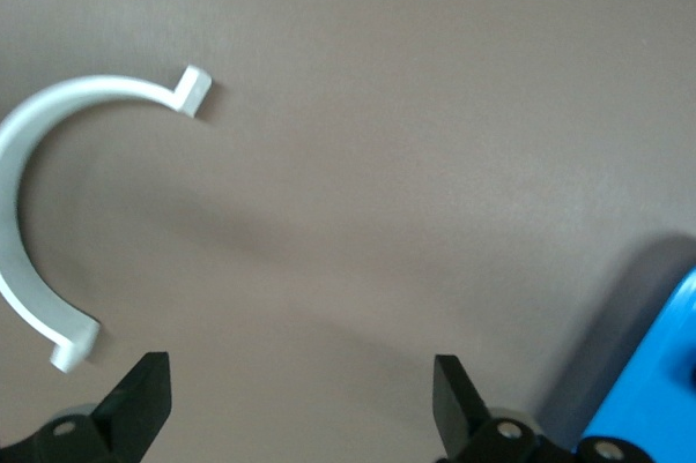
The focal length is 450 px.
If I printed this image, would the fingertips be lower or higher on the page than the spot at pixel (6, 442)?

higher

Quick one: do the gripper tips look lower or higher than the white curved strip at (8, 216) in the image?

lower

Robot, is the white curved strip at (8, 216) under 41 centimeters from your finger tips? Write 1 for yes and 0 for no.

1

